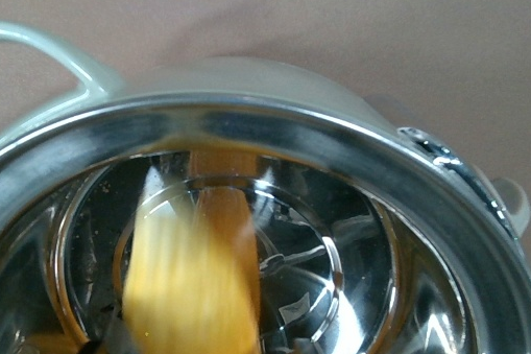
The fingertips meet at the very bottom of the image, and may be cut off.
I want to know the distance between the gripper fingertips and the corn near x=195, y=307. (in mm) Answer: 24
